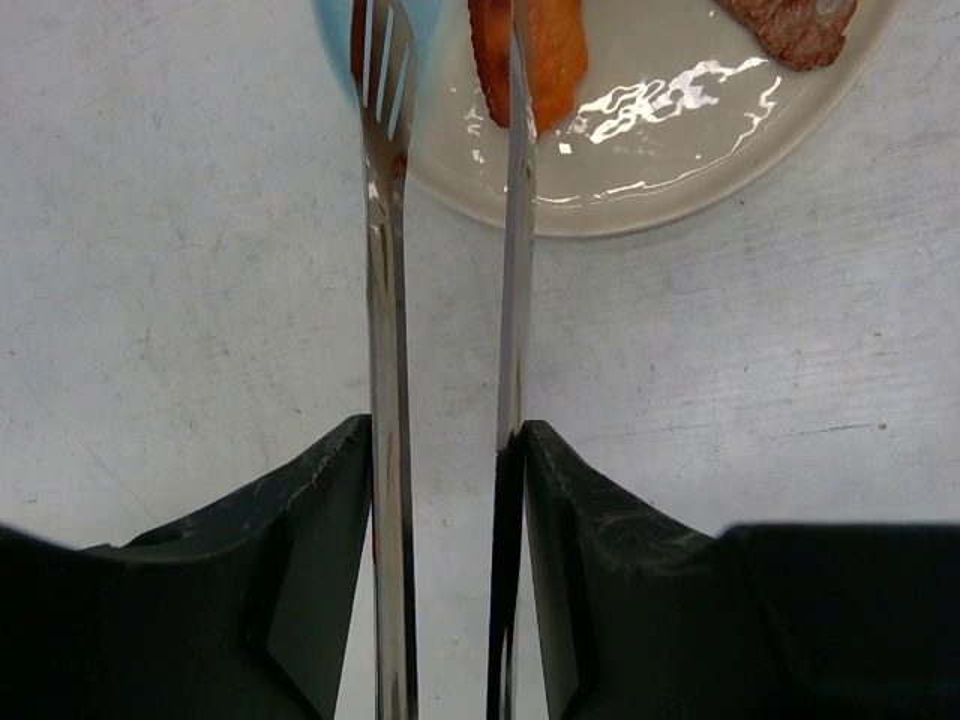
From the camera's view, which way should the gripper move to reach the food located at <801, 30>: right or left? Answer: right
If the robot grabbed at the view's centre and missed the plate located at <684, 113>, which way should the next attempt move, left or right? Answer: right
